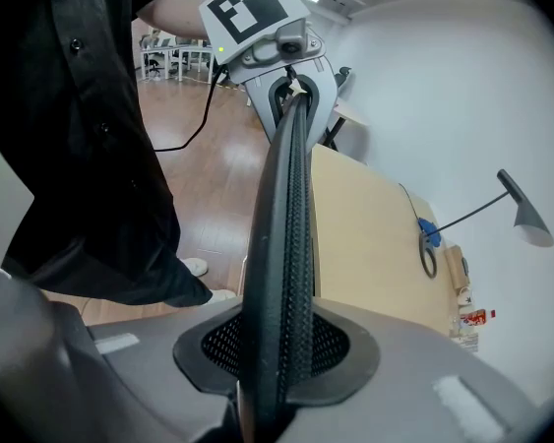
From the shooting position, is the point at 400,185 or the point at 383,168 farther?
the point at 383,168

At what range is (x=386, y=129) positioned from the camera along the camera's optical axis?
1259 millimetres

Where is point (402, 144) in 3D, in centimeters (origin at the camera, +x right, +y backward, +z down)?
(120.2, -106.5, -74.2)

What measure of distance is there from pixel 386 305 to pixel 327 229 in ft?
0.861

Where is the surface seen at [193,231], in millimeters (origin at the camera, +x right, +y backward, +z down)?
(-615, -1009, 76)

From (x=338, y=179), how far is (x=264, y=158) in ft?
4.319

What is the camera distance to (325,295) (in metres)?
0.277

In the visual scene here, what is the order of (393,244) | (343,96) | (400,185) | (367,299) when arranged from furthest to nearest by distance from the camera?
1. (343,96)
2. (400,185)
3. (393,244)
4. (367,299)

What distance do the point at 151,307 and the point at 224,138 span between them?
1.775 m

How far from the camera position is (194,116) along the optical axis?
1651mm

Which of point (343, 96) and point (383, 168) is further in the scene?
point (343, 96)

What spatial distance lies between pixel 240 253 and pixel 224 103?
8.155ft

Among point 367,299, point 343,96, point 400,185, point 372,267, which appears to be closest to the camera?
point 367,299

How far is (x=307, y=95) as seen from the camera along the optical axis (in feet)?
0.454

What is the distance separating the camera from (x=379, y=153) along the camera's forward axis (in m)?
1.366

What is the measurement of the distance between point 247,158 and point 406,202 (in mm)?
1459

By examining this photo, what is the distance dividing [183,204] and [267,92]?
1197 mm

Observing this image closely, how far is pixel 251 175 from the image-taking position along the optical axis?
142.4 centimetres

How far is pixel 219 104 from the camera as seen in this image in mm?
1978

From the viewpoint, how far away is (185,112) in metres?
1.651

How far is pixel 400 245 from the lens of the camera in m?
0.435

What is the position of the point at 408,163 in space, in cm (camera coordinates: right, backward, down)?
(117.7, -101.4, -51.8)
